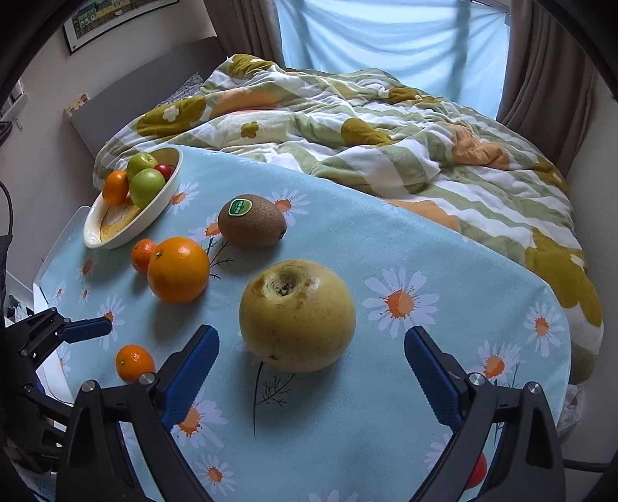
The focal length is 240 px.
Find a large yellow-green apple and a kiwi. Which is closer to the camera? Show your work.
Large yellow-green apple: at (297, 314), depth ≈ 11.5 cm
Kiwi: at (258, 227), depth ≈ 19.1 cm
Depths: 11.5 < 19.1
Closer to the camera: large yellow-green apple
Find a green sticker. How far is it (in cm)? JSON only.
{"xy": [239, 206], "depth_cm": 19.4}
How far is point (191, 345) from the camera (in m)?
0.09
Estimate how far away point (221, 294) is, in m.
0.20
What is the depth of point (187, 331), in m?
0.18
